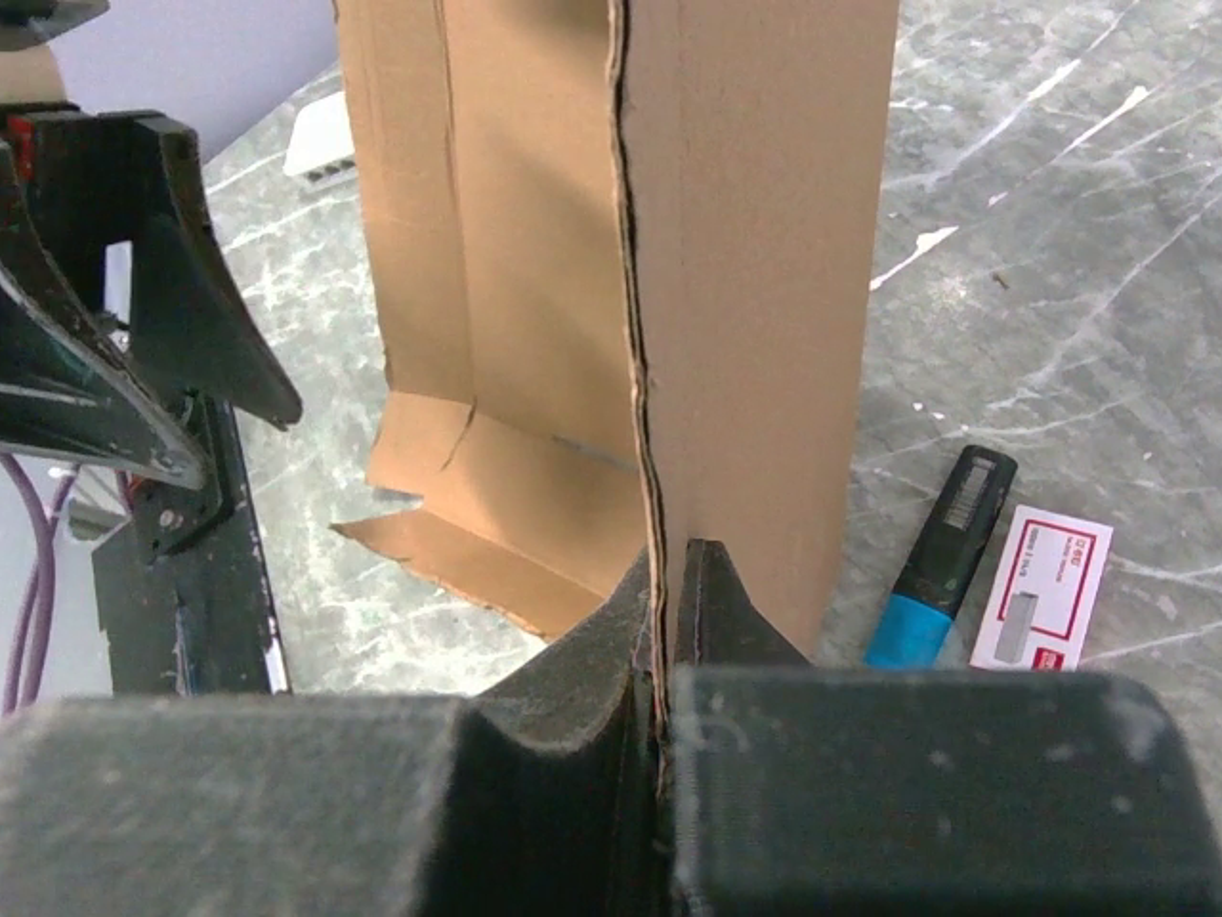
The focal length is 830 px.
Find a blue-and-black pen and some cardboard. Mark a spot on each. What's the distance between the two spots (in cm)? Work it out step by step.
Blue-and-black pen: pixel (934, 581), depth ~ 33.3 cm
Cardboard: pixel (573, 104), depth ~ 35.9 cm
Offset in the image plane ~ 25.3 cm
Depth offset = 35.9 - 33.3 = 2.6 cm
Total distance = sqrt(offset in the image plane**2 + depth offset**2) = sqrt(25.3**2 + 2.6**2) = 25.4 cm
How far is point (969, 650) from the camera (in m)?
0.33
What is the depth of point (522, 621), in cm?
39.5
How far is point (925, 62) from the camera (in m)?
0.46
